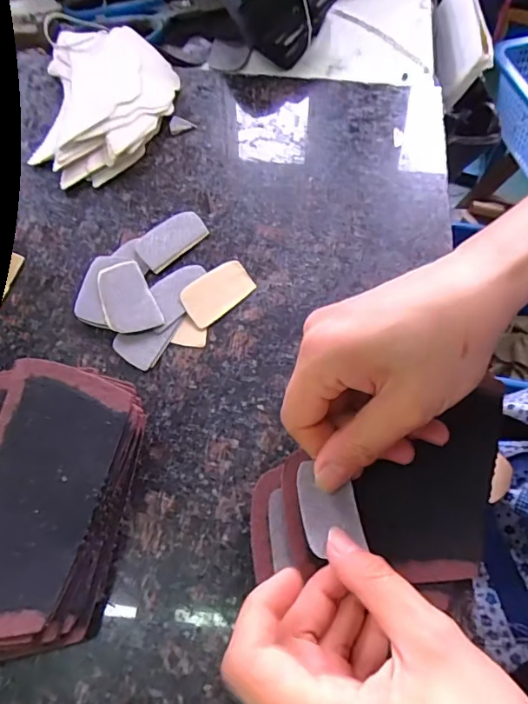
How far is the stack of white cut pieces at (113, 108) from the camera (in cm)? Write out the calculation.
Opposite edges: (100, 30), (100, 186)
True size ≈ 12.1 cm
Apparent size = 186 - 30 = 156 px
Focal length ≈ 490 px
Distance from the camera = focal length · true size / apparent size = 490 · 12.1 / 156 = 38.0 cm
